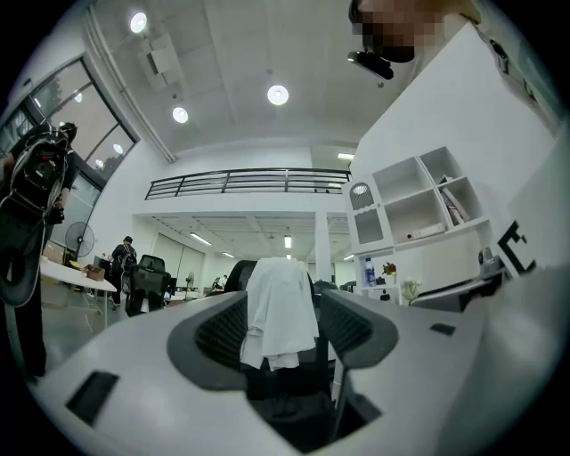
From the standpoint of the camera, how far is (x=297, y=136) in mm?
3614

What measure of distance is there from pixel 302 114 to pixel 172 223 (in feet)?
18.101

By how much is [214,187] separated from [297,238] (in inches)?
114.78

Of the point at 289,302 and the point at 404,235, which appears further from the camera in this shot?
the point at 404,235

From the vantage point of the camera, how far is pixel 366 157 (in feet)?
7.342

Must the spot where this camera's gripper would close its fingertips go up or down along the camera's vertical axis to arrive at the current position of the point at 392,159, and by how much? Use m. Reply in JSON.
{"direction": "up", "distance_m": 1.020}

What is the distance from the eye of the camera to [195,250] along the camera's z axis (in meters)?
5.621

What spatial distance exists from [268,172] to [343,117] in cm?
331.5

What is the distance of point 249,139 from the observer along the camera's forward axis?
3.601 meters

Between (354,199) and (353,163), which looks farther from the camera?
(353,163)

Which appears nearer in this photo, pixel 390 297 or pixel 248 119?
pixel 390 297

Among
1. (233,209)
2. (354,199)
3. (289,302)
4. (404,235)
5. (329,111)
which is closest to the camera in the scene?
(289,302)

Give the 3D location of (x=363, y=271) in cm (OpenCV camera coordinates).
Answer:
(56.8, 32.4, 89.1)

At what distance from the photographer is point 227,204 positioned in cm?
265.0

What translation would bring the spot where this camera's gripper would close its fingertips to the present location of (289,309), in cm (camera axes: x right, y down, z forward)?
(0.2, 22.4, 30.3)

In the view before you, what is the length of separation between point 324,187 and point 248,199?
1.763 metres

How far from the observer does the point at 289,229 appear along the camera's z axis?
3.936 metres

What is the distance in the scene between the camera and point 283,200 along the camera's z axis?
8.761ft

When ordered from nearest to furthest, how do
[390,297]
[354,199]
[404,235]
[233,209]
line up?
1. [404,235]
2. [354,199]
3. [390,297]
4. [233,209]

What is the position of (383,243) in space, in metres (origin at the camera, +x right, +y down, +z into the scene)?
(0.664, 0.111, 0.808)

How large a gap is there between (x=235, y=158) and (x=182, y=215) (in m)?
2.171

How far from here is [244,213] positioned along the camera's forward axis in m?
2.686

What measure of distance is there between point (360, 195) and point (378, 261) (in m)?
0.552

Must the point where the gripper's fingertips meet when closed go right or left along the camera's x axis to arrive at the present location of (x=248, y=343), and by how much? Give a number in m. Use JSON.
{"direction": "left", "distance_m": 0.140}

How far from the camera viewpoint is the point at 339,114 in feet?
11.433

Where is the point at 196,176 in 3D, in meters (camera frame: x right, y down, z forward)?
(-2.526, -1.419, 3.213)

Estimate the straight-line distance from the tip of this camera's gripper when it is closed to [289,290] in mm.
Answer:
388
